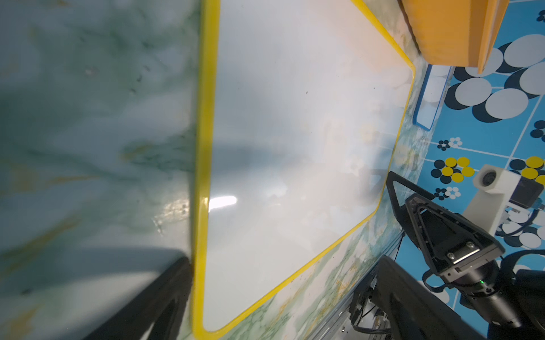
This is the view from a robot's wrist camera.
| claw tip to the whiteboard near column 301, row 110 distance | 9 centimeters |
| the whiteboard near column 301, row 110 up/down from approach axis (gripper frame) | up: 6 centimeters |
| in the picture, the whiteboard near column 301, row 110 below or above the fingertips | above |
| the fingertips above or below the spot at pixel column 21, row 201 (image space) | below |
